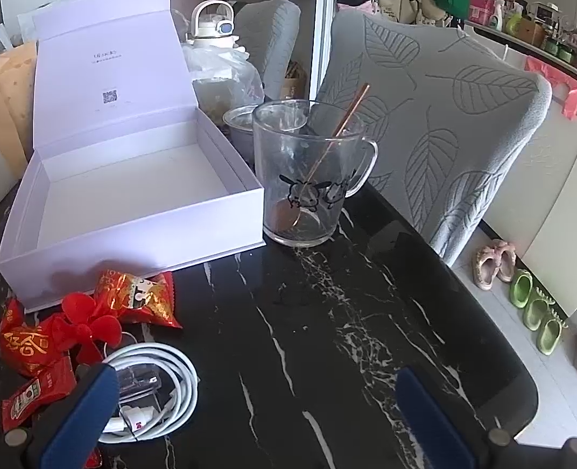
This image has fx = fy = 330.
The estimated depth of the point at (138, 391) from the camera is 6.6 inches.
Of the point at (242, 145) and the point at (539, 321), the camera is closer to the point at (242, 145).
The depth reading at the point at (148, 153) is 16.1 inches.
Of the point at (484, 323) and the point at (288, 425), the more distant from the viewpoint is the point at (484, 323).
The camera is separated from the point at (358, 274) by 10.9 inches.
